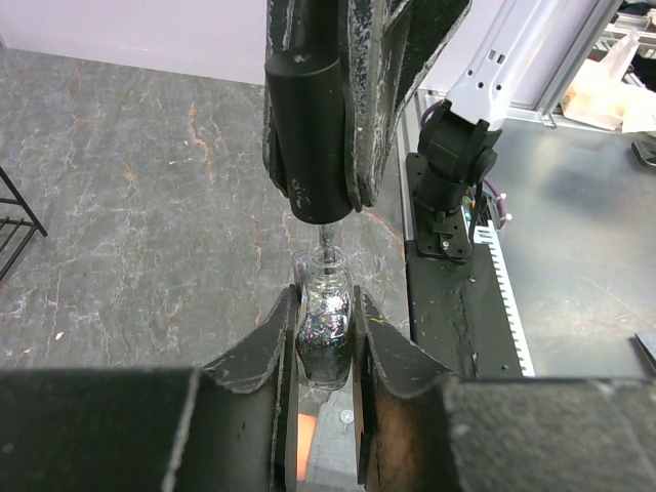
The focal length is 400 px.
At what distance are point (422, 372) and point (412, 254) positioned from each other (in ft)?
1.444

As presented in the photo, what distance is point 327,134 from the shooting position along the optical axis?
81 millimetres

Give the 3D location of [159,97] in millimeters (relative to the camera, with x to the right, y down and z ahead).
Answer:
(-282, -242, 644)

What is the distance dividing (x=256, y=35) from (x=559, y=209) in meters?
0.570

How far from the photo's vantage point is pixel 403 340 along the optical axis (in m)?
0.096

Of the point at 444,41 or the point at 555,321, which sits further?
the point at 555,321

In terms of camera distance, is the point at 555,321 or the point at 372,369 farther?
the point at 555,321

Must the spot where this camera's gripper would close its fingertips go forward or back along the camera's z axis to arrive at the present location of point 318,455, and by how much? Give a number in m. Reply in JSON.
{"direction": "forward", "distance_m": 0.164}

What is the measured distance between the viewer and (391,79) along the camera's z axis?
97 mm

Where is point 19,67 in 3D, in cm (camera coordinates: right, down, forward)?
(-51.0, -29.3, 64.6)

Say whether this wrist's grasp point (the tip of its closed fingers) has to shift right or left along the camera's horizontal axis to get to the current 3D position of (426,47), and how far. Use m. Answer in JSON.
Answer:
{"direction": "right", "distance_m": 0.027}

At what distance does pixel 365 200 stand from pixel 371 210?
45.9cm

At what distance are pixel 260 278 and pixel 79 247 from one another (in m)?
0.207

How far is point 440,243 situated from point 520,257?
113mm

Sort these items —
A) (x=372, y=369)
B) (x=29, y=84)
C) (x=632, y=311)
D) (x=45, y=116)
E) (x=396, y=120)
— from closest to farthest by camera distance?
(x=372, y=369), (x=396, y=120), (x=632, y=311), (x=45, y=116), (x=29, y=84)

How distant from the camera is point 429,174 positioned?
1.691 ft

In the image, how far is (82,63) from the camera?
67.6 centimetres

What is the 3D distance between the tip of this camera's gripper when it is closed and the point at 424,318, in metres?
0.326

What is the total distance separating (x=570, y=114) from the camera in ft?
2.494

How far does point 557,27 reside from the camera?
67.2 centimetres

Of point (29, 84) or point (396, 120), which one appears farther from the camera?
point (29, 84)

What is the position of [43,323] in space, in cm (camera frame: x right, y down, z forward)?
(-28.6, 7.5, 39.1)

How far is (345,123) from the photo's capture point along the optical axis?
8.3cm

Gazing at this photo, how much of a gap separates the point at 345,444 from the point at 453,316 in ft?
0.666

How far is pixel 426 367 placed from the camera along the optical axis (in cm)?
7.9

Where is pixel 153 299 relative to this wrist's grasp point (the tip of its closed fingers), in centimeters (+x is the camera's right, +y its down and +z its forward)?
(-18.9, 3.7, 27.4)

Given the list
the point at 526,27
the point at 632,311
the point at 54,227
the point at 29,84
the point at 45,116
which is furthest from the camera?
the point at 29,84
